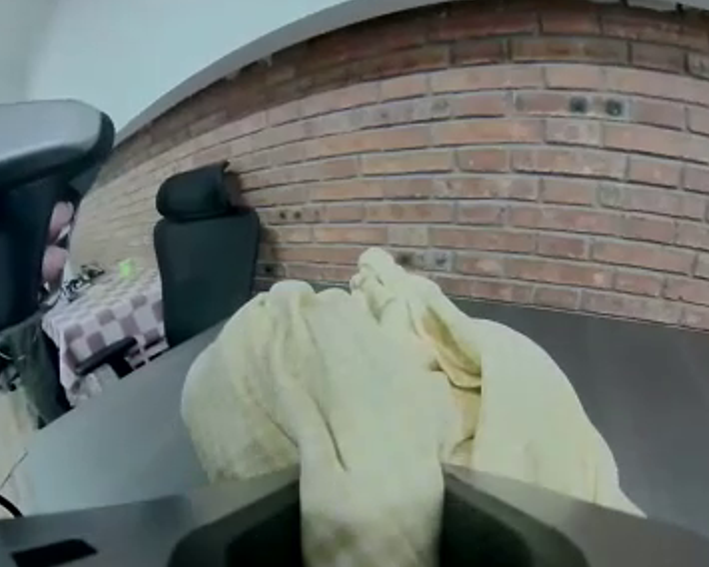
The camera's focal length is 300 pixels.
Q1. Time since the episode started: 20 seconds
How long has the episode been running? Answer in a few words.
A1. 20 seconds

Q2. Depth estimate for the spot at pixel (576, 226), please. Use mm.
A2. approximately 519 mm

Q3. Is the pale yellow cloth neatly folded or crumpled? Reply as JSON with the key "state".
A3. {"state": "crumpled"}

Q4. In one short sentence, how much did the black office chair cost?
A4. I can't tell the chair's price from the photo.

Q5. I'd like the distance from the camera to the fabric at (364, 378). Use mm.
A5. approximately 108 mm

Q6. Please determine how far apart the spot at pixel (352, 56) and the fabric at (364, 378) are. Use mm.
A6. approximately 790 mm

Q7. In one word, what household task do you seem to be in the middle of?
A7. Laundry

